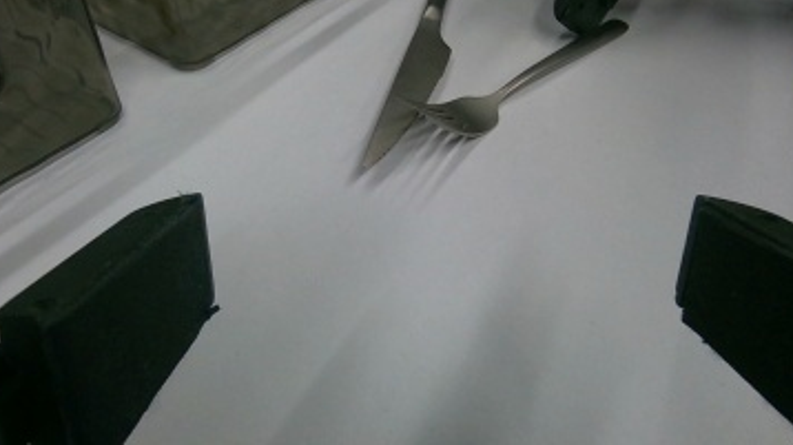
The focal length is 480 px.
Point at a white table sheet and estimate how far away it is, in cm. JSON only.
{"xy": [450, 313], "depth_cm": 15.1}
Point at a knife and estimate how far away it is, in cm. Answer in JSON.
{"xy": [426, 60], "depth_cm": 23.3}
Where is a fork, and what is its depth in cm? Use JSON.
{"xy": [464, 116], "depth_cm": 21.4}
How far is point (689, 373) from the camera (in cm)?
14.7
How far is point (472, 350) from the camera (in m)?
0.144
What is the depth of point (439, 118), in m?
0.207
